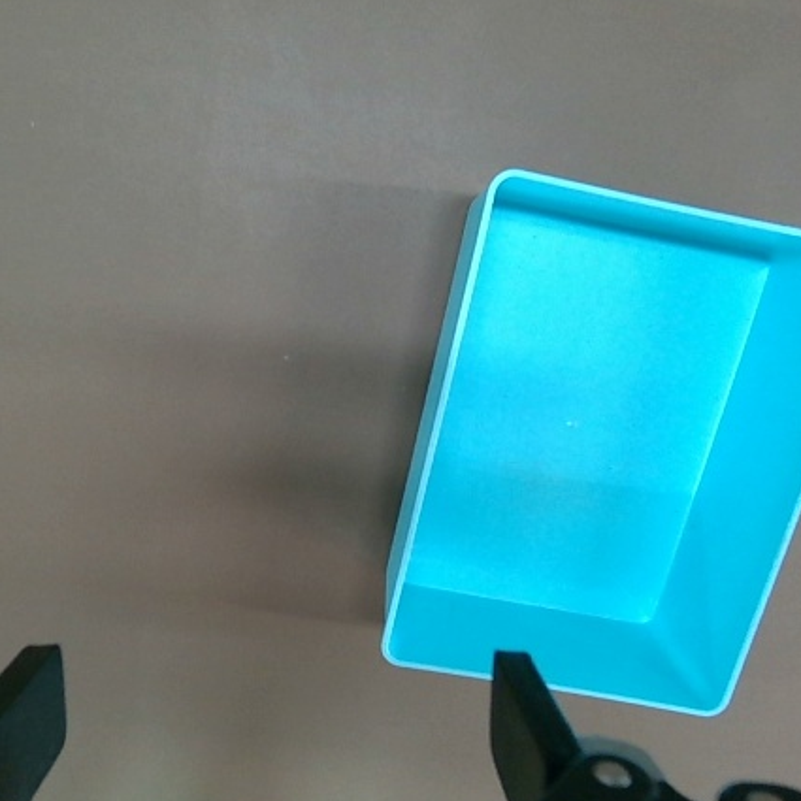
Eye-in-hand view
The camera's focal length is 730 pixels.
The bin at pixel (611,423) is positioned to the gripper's right.
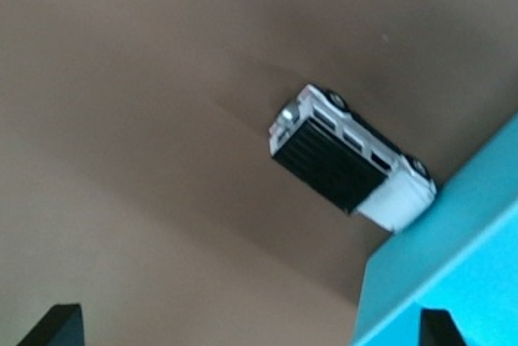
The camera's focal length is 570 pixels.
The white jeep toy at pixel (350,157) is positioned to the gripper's right.
